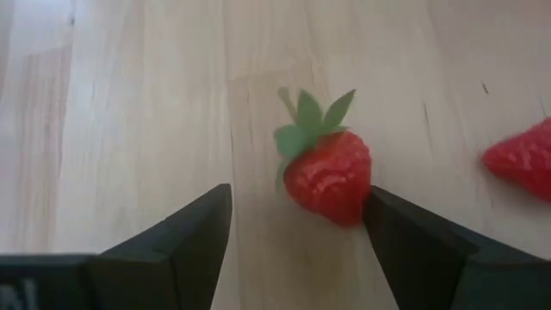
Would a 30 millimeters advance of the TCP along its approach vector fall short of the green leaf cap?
No.
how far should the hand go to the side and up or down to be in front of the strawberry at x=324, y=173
Right: 7 millimeters, then up: 15 millimeters.
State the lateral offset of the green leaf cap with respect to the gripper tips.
Left: 2 millimeters.
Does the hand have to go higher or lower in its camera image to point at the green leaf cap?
Up.
